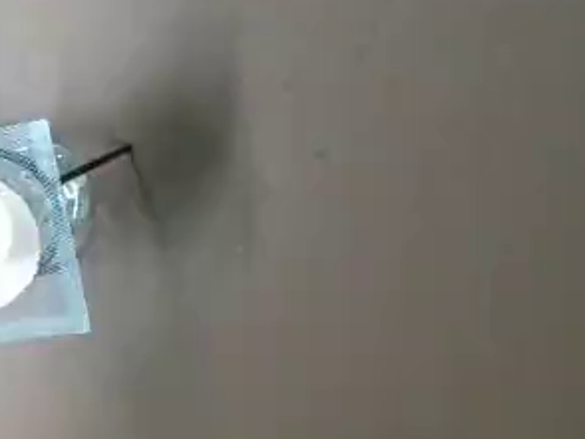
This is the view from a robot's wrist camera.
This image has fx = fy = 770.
<question>How far is the point at (x=100, y=362) from me, looking through this camera?
[A] 460.5cm
[B] 115.2cm
[C] 57.7cm
[D] 230.4cm</question>
<answer>C</answer>
<question>Compute the depth of the point at (x=546, y=382) in camera coordinates.
[A] 8.6cm
[B] 31.1cm
[C] 16.3cm
[D] 59.2cm</question>
<answer>D</answer>
<question>From the point at (x=100, y=98), how far is the point at (x=100, y=362)?
[A] 33.5cm
[B] 12.1cm
[C] 20.1cm</question>
<answer>C</answer>
<question>If I drew a straight line from the point at (x=542, y=416) to the point at (x=548, y=374), how long would it be?
[A] 3.3cm
[B] 1.8cm
[C] 6.0cm</question>
<answer>A</answer>
<question>Between the point at (x=582, y=243) and the point at (x=355, y=312), how far is it?
[A] 53.6cm
[B] 16.4cm
[C] 29.7cm</question>
<answer>B</answer>
<question>At what distance from the camera does the point at (x=548, y=374) appear?
[A] 18.9cm
[B] 104.6cm
[C] 33.4cm
[D] 59.1cm</question>
<answer>D</answer>
